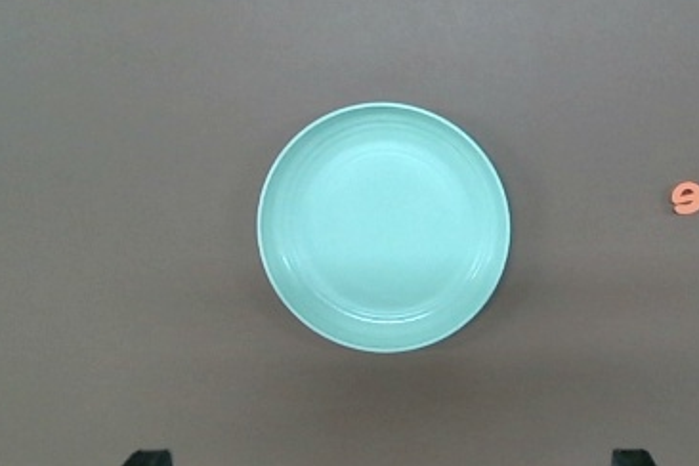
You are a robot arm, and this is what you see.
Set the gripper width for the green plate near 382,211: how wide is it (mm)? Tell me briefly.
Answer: Close to 195 millimeters.
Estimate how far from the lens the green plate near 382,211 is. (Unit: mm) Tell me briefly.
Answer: Maybe 593 millimeters.
